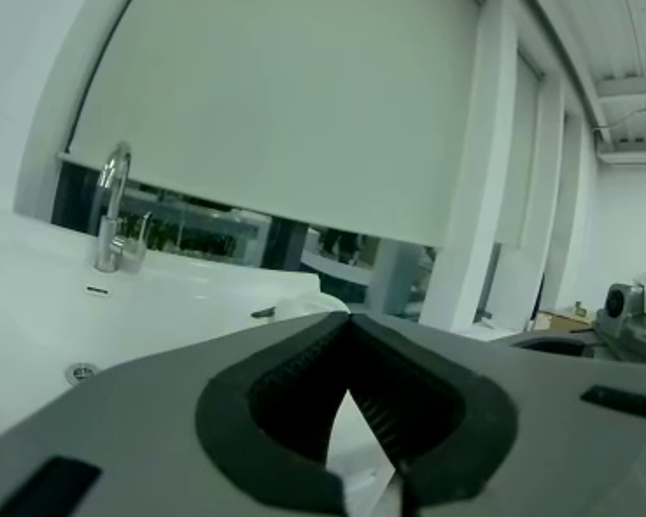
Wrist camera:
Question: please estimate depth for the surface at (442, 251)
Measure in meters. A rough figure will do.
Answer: 1.34 meters.

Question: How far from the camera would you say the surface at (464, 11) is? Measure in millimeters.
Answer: 966 millimeters.

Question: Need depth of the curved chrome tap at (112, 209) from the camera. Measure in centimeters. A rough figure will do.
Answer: 46 centimeters.

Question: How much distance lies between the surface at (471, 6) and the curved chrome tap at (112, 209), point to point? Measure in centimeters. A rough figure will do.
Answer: 202 centimeters.

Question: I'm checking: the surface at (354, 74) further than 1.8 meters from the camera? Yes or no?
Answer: No.

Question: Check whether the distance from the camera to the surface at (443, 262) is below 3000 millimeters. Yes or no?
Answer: Yes.

